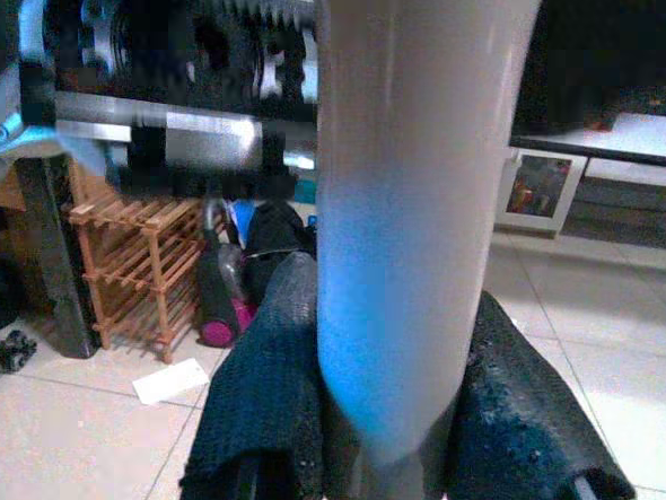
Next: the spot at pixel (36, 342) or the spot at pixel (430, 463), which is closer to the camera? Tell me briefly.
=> Going with the spot at pixel (430, 463).
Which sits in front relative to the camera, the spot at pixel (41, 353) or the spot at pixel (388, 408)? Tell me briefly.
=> The spot at pixel (388, 408) is closer.
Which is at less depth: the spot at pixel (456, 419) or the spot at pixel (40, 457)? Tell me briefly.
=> The spot at pixel (456, 419) is closest.
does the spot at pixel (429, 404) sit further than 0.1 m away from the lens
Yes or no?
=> No
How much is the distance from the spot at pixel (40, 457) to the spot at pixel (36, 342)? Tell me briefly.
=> approx 0.39 m
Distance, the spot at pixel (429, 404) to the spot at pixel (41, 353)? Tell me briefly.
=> It's about 1.39 m.
